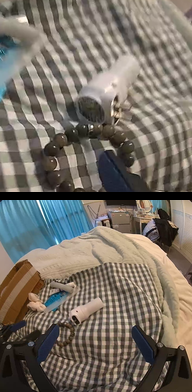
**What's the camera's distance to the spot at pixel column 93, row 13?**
31.2 cm

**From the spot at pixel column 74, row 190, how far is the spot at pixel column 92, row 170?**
2.3 cm

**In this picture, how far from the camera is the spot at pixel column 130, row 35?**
31.2 cm

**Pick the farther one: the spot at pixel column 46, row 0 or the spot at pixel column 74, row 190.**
The spot at pixel column 46, row 0

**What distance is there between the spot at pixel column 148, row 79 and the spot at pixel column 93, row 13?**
12.8 cm

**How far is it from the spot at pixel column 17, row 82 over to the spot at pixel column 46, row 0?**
14.4 cm

